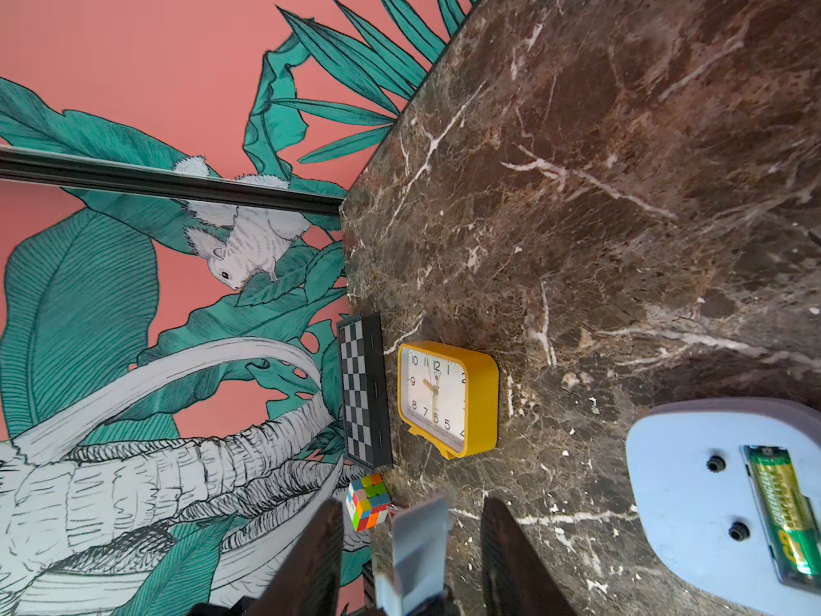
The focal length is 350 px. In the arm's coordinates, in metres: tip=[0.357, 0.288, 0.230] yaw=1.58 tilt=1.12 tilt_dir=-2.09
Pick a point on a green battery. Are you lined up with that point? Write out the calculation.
Green battery: pixel (785, 517)
Where the gripper would land, going straight down: (706, 424)
Gap right in the picture: about 0.029 m
Gap up in the picture: about -0.032 m
Picture right, in the arm's axes = (cos(yaw), sin(yaw)) = (cos(1.58), sin(1.58)) = (-0.009, 1.000)
Picture up, in the arm's axes = (-sin(yaw), cos(yaw)) = (-1.000, -0.009)
Move = gap right * picture right + gap up * picture up = 0.029 * (-0.009, 1.000) + (-0.032) * (-1.000, -0.009) = (0.032, 0.029) m
New position = tip + move = (0.357, 0.288) + (0.032, 0.029) = (0.389, 0.317) m
Distance to move = sqrt(0.032^2 + 0.029^2) = 0.043 m
Lined up (within 0.02 m)? 0.043 >= 0.02, so no
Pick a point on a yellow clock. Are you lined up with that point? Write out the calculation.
Yellow clock: pixel (447, 397)
Where the gripper would land, going straight down: (706, 424)
Gap right in the picture: about -0.239 m
Gap up in the picture: about -0.032 m (measured in the arm's xy plane; from this camera angle, the point appears above the landing spot)
Picture right, in the arm's axes = (cos(yaw), sin(yaw)) = (cos(1.58), sin(1.58)) = (-0.009, 1.000)
Picture up, in the arm's axes = (-sin(yaw), cos(yaw)) = (-1.000, -0.009)
Move = gap right * picture right + gap up * picture up = -0.239 * (-0.009, 1.000) + (-0.032) * (-1.000, -0.009) = (0.034, -0.239) m
New position = tip + move = (0.357, 0.288) + (0.034, -0.239) = (0.391, 0.049) m
Distance to move = sqrt(0.034^2 + (-0.239)^2) = 0.241 m
Lined up (within 0.02 m)? 0.241 >= 0.02, so no
